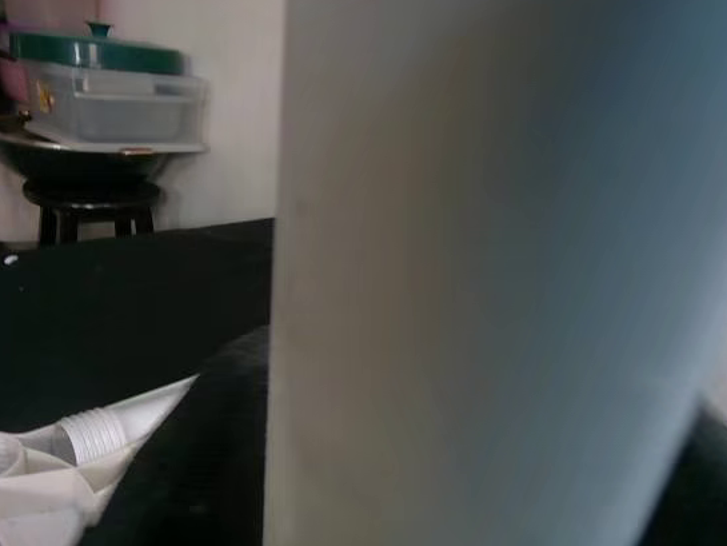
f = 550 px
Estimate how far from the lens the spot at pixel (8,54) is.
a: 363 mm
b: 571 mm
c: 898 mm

c

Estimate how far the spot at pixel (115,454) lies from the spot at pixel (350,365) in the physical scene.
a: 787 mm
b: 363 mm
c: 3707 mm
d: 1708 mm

b

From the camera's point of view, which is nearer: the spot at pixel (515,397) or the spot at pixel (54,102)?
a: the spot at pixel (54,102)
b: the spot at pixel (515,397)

b

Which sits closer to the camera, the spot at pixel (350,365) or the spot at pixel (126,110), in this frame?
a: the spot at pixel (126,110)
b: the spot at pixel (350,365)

b

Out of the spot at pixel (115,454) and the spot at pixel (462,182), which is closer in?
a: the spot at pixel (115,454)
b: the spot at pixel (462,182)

b

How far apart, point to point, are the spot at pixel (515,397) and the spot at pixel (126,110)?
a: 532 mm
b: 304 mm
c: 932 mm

c

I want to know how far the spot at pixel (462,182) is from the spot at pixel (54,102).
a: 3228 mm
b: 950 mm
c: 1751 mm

b

